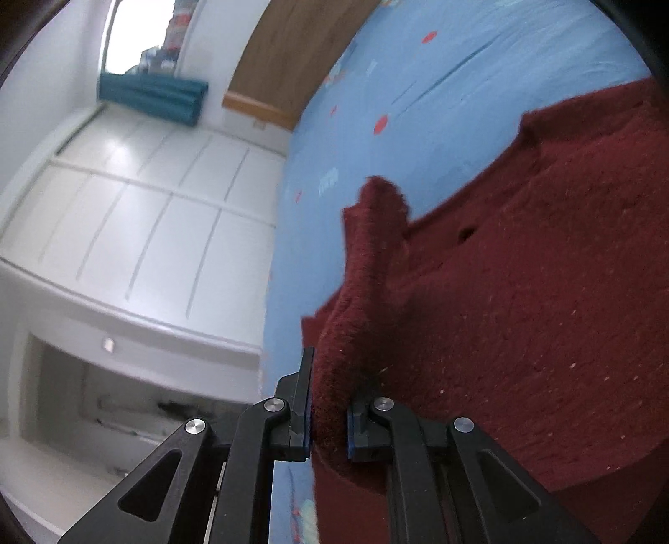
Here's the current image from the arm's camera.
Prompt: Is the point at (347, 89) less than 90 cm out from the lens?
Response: Yes

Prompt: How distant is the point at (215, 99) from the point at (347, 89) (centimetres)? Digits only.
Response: 121.8

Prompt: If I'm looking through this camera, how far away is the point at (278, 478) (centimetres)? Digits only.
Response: 34.3

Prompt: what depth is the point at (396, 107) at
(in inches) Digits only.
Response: 12.8

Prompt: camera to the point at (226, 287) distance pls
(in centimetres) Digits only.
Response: 111.1

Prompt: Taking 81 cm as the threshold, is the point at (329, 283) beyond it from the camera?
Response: No

